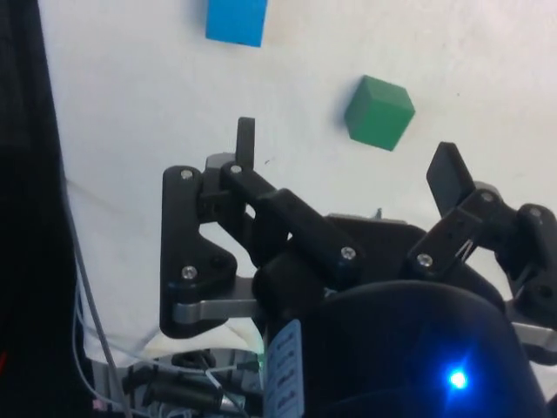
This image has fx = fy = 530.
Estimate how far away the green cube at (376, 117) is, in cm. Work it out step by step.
True span ≈ 6.9 cm
Edges: (364, 143), (393, 83)
Span in the image = √((393 − 364)² + (143 − 83)²) = 67 px
Distance = focal length × true span ÷ span in the image = 530 × 6.9 ÷ 67 = 54.6 cm
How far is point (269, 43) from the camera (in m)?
0.52
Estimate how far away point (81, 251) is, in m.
0.69
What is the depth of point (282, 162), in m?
0.61
